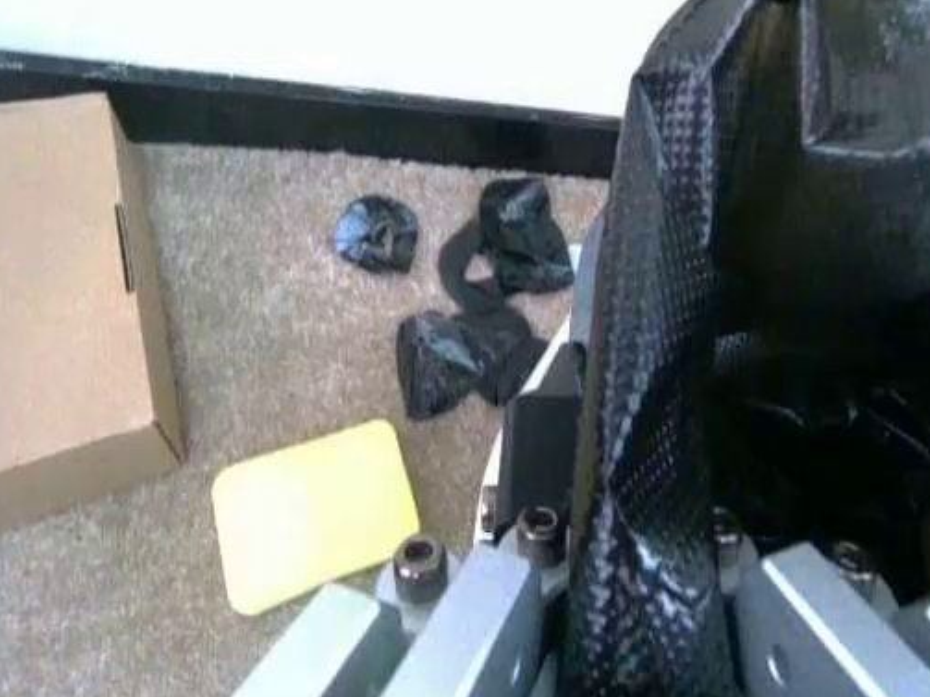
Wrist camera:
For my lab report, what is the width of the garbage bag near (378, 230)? 0.059 metres
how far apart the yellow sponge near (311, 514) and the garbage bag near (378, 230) 0.182 metres
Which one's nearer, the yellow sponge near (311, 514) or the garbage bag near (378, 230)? the yellow sponge
